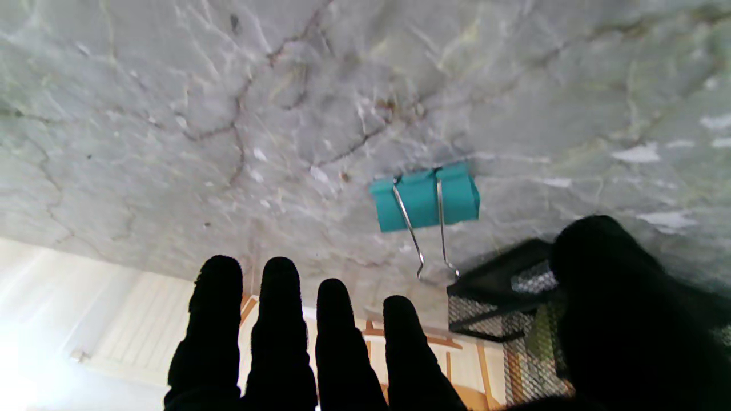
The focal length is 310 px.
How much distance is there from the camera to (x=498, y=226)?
7.45 inches

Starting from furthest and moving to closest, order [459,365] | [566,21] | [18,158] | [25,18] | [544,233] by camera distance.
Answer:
[459,365]
[18,158]
[544,233]
[25,18]
[566,21]

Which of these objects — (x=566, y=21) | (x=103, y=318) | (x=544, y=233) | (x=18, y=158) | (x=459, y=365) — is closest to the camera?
(x=566, y=21)

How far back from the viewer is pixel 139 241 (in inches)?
12.61

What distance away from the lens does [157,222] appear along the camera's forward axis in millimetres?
267

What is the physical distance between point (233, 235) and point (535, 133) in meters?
0.232

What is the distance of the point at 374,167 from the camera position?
0.525 ft

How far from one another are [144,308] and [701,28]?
1.684 ft

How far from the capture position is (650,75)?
0.099 meters

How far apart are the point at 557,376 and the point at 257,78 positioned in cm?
25.6

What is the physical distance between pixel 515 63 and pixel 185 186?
0.200 m

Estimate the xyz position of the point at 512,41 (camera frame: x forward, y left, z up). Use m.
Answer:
(0.097, -0.049, 0.052)

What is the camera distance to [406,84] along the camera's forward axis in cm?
11.6

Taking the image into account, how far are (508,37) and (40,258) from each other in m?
0.550

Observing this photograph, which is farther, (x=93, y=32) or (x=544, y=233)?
(x=544, y=233)

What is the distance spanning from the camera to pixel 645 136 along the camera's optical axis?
11.9 centimetres

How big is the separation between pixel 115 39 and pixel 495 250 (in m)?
0.232

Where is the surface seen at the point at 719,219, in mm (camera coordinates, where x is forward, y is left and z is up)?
(151, -180, -6)

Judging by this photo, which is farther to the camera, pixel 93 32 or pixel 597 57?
pixel 93 32

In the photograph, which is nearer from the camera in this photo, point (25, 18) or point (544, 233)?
point (25, 18)

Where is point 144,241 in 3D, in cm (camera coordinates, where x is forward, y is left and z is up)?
(31.8, 21.9, -3.5)

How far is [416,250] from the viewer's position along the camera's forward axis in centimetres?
23.2

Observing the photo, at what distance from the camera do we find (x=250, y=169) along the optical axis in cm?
17.8
